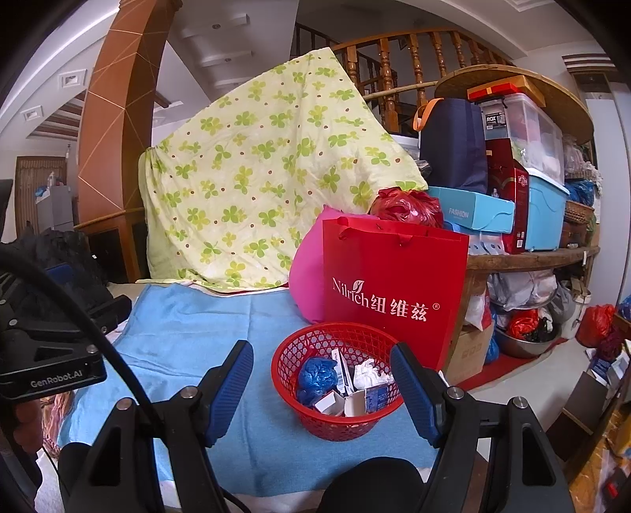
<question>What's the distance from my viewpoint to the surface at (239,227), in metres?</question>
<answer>Depth: 1.200 m.</answer>
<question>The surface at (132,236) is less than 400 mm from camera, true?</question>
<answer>No</answer>
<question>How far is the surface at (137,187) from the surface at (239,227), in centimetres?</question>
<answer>Close to 69.6 cm.</answer>
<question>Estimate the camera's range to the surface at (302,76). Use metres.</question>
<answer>1.014 m from the camera.</answer>
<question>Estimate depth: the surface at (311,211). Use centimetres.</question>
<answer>Roughly 105.3 cm.</answer>
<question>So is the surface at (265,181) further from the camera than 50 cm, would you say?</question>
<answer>Yes</answer>
